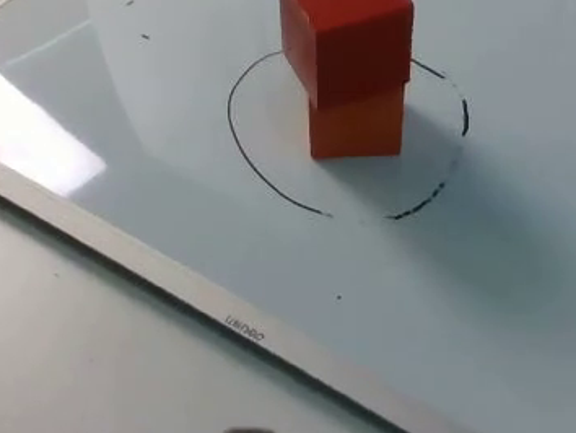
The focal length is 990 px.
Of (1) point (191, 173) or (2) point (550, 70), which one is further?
(2) point (550, 70)

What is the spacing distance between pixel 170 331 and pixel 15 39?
244 millimetres

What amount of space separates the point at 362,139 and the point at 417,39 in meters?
0.11

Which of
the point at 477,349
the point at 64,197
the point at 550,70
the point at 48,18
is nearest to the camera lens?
the point at 477,349

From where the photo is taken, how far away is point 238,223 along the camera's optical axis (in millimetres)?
505

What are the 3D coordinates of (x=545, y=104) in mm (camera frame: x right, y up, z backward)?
(145, 63, -555)

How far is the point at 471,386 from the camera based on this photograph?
436 millimetres

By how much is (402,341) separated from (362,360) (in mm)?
22

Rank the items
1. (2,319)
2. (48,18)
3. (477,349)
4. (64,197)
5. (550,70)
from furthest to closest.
1. (48,18)
2. (550,70)
3. (64,197)
4. (2,319)
5. (477,349)

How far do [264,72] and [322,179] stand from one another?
0.308ft

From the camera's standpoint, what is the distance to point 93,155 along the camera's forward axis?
0.54 m

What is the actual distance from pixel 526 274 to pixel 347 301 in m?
0.09

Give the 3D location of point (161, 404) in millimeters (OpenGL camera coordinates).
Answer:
(-56, -84, -444)

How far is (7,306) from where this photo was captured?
48.5 centimetres

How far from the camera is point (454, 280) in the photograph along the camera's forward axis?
18.65 inches

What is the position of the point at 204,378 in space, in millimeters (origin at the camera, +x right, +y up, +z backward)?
(-38, -74, -452)

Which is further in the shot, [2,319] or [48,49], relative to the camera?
[48,49]

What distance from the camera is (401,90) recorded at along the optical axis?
0.49 metres

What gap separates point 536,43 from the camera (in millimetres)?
592

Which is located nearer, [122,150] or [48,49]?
[122,150]

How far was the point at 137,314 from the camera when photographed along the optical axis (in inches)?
18.84

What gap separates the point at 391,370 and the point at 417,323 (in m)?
0.03

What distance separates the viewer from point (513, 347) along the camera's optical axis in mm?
448
